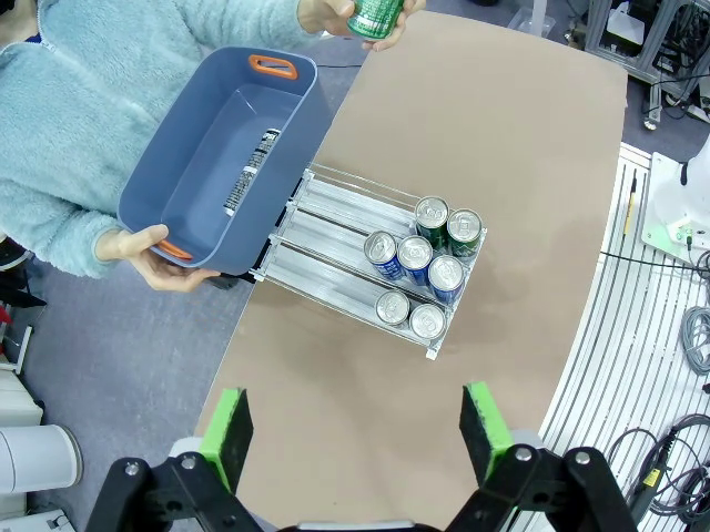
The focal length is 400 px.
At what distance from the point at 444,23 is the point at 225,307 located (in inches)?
58.10

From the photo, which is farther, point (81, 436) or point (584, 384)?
point (81, 436)

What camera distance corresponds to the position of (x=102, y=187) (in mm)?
568

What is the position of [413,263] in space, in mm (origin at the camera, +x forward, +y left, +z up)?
(567, -80, 9)

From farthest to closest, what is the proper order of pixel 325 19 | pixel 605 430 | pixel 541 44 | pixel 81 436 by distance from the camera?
pixel 81 436, pixel 541 44, pixel 605 430, pixel 325 19

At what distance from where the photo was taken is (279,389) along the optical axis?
2.362 feet

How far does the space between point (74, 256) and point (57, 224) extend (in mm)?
74

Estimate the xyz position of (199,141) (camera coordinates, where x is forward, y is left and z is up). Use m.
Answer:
(0.615, 0.265, 0.216)

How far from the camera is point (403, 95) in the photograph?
31.43 inches

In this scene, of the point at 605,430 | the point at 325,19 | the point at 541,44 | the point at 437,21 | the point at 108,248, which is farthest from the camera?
the point at 437,21

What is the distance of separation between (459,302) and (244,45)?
0.556 metres

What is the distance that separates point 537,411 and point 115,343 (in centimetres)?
207.4

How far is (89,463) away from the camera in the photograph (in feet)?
5.756

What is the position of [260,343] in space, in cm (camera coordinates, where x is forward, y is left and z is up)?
(74.8, 18.6, -14.2)

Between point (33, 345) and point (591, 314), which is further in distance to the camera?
point (33, 345)

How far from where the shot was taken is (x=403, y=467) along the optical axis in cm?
63.9

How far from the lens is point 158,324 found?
6.074 ft

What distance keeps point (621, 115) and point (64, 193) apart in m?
1.079

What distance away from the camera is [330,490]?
656 millimetres

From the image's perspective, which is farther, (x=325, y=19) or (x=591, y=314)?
(x=591, y=314)

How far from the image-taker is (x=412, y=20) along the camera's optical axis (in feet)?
2.788

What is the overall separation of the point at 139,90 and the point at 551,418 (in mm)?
967

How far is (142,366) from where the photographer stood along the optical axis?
5.966ft
